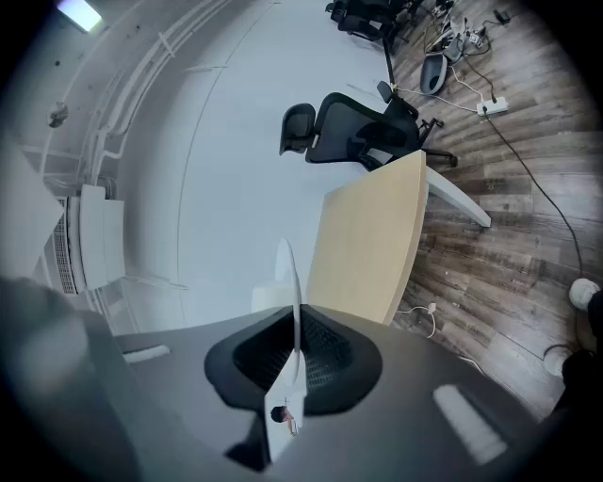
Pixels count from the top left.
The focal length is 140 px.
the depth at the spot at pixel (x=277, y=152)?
about 46.4 in
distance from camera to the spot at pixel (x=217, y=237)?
about 49.1 in
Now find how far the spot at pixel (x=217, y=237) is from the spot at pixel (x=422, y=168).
about 58.7 in
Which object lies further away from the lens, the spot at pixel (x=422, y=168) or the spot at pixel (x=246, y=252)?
the spot at pixel (x=246, y=252)
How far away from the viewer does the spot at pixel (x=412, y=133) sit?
about 24.5 in
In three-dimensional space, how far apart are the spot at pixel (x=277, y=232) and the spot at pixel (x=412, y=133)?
about 49.8 in
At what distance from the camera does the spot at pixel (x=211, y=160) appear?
about 44.9 in
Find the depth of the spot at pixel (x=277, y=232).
about 50.4 in
